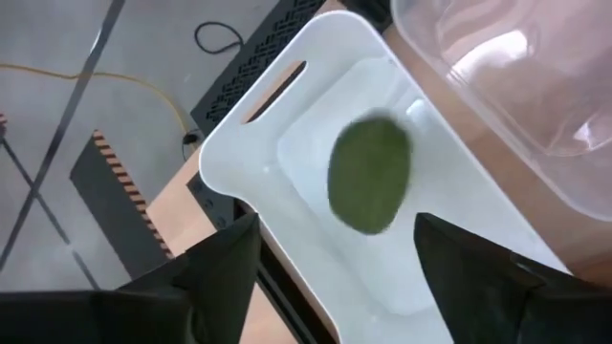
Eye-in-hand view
Operator: Gripper pointing at the white basket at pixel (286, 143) with under 5 centimeters of offset from its axis? True or false?
Robot: true
Operator: Gripper pointing at the green lime with under 3 centimeters of offset from its axis? True or false?
Robot: false
